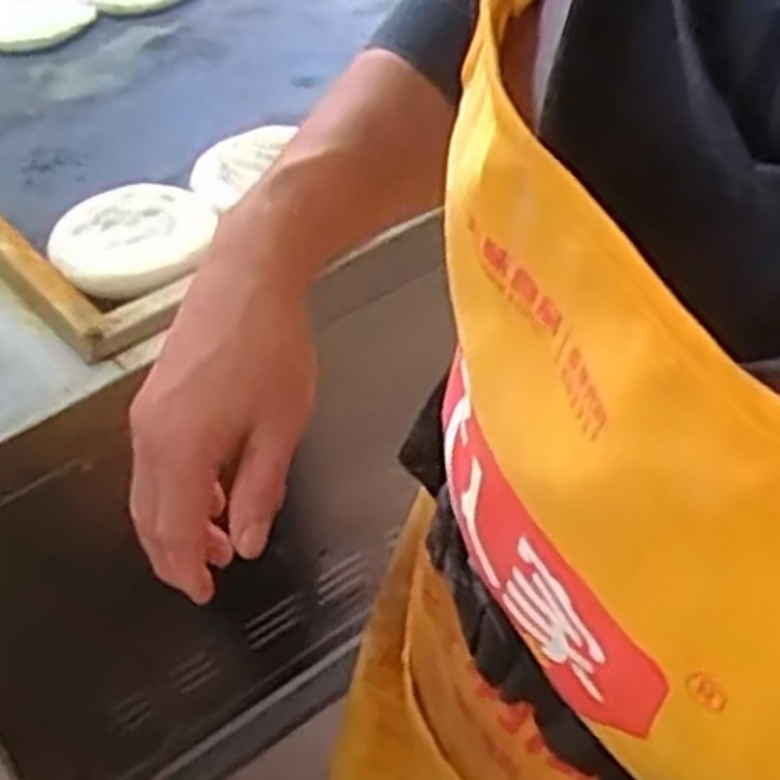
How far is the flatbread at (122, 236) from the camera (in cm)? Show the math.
Opposite edges: (57, 270), (214, 207)
Real span ≈ 13.2 cm
Span in pixels = sqrt((214 - 57)^2 + (270 - 207)^2) = 169 px
Focal length ≈ 1100 px
Distance = focal length * real span / span in pixels = 1100 * 13.2 / 169 = 85.9 cm
